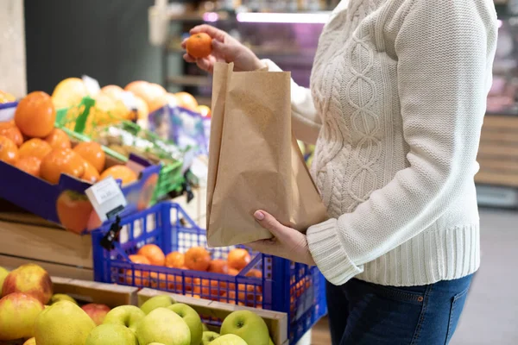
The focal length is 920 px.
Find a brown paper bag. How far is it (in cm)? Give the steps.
Position in the image: (255, 159)
Edges: (248, 72), (262, 237)
Span in the image = √((262 − 248)² + (237 − 72)²) = 166 px
Actual span ≈ 32.0 cm
Distance from the camera = focal length × actual span ÷ span in the image = 920 × 32.0 ÷ 166 = 177.3 cm
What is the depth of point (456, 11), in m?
1.632
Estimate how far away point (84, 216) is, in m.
2.210
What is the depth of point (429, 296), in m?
1.806
